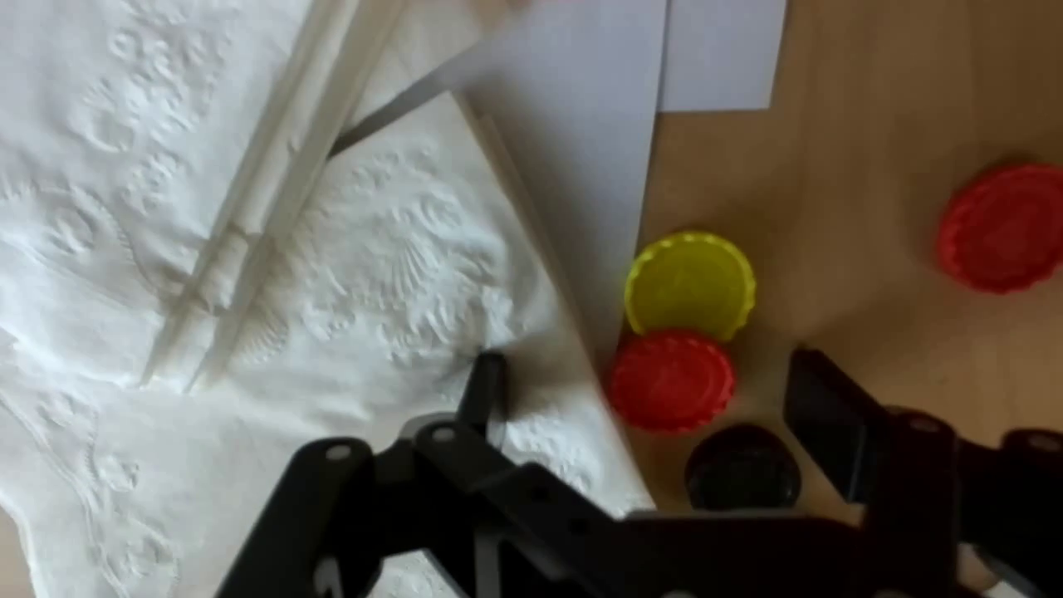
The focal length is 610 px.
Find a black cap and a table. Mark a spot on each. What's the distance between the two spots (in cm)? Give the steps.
Black cap: pixel (742, 467), depth ≈ 16.6 cm
Table: pixel (879, 100), depth ≈ 13.5 cm
Offset across the image ≈ 9.2 cm
Depth offset = 16.6 - 13.5 = 3.1 cm
Distance = √(offset across the image² + depth offset²) = √(9.2² + 3.1²) = 9.7 cm
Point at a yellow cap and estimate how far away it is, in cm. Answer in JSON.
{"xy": [691, 281], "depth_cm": 14.8}
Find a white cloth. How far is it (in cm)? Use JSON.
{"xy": [399, 282], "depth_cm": 14.0}
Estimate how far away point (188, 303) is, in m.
0.13
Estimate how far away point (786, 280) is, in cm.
15.1
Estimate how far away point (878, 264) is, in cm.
14.9
